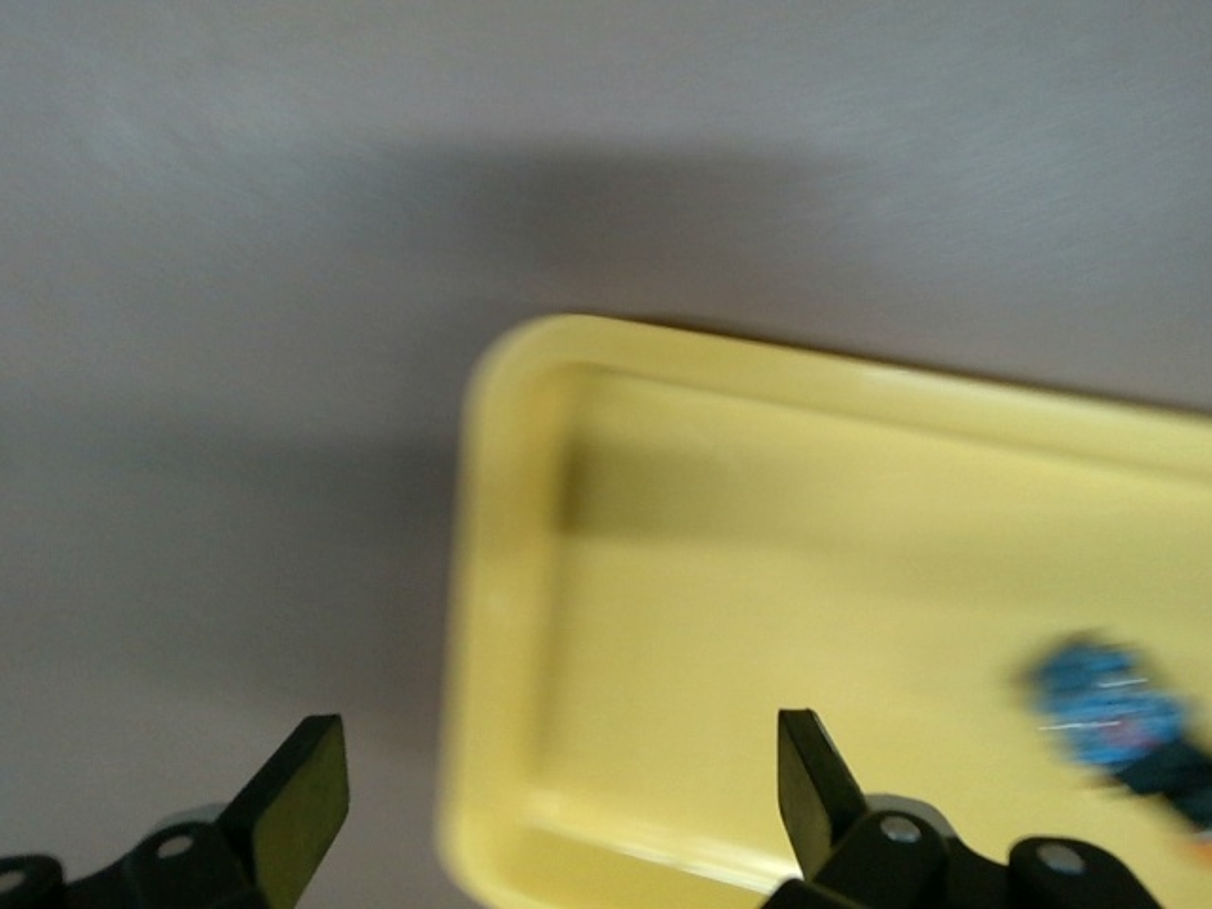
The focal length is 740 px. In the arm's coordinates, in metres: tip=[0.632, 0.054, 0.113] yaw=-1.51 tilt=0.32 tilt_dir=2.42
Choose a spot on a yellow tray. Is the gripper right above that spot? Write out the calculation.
Yellow tray: pixel (716, 531)
Where the gripper would land: (647, 521)
Offset right in the picture ≈ 0.025 m
Offset up in the picture ≈ -0.002 m
Picture right, in the arm's axes = (cos(yaw), sin(yaw)) = (cos(-1.51), sin(-1.51)) = (0.061, -0.998)
Picture up, in the arm's axes = (-sin(yaw), cos(yaw)) = (0.998, 0.061)
Move = offset right × picture right + offset up × picture up = 0.025 × (0.061, -0.998) + (-0.002) × (0.998, 0.061) = (0.000, -0.025) m
Goal = tip + move = (0.632, 0.054) + (0.000, -0.025) = (0.632, 0.029) m
Distance to move = √(0.000² + (-0.025)²) = 0.025 m
Lined up (within 0.02 m)? 0.025 ≥ 0.02, so no
